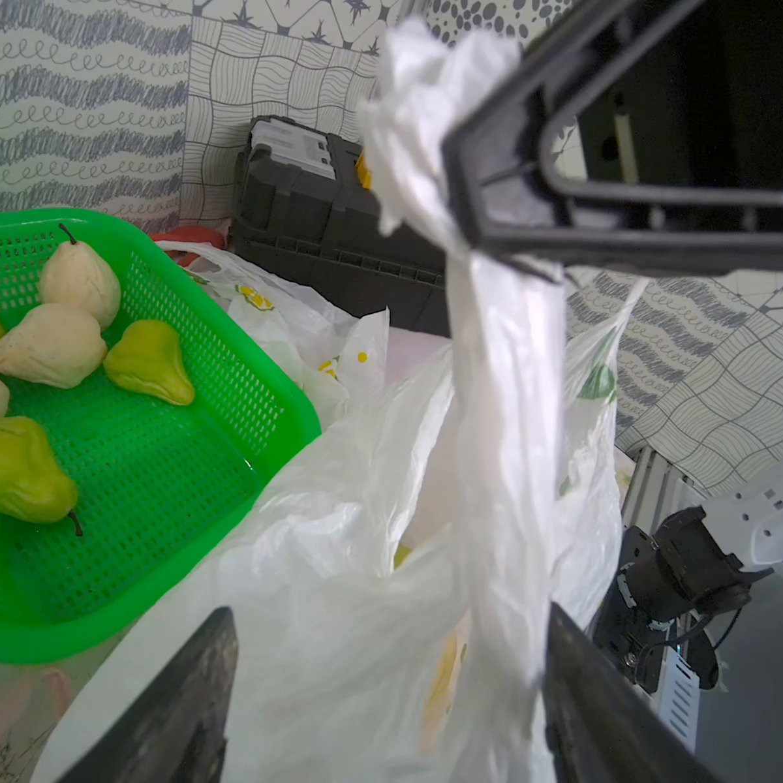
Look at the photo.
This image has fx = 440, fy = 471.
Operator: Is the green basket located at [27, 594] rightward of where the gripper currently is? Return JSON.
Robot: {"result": false}
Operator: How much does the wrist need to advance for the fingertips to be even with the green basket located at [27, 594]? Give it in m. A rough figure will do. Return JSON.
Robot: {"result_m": 0.16}
